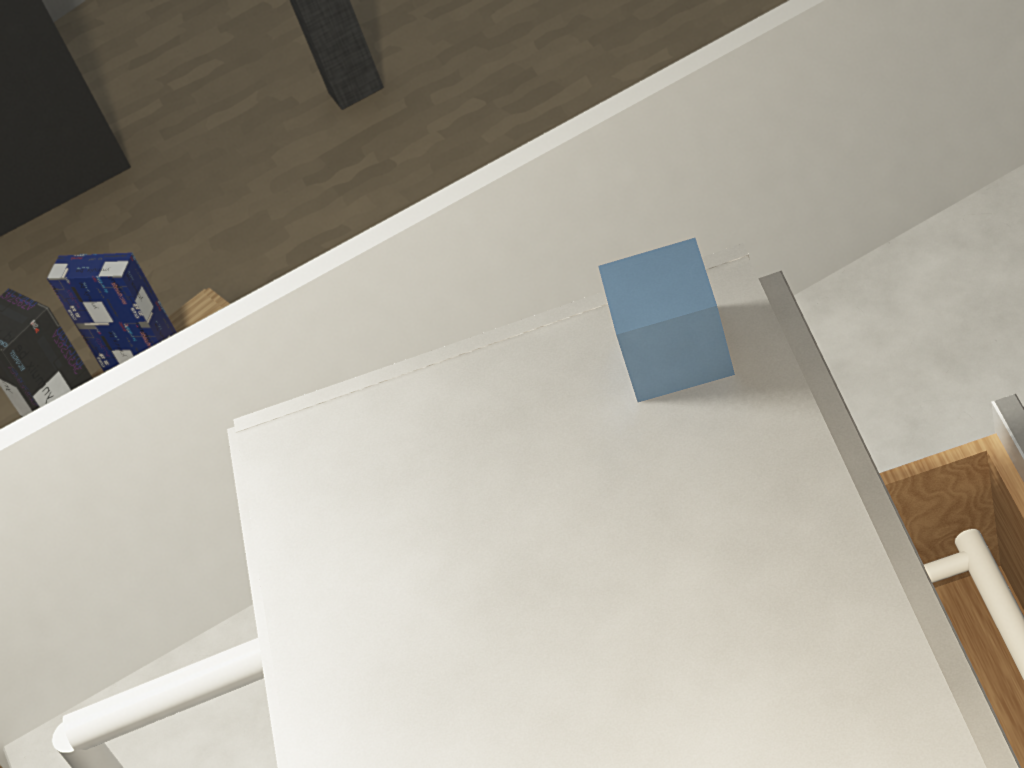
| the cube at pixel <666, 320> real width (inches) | 1.6 |
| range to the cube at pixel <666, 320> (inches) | 28.9 |
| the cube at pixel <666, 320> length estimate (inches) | 2.2 |
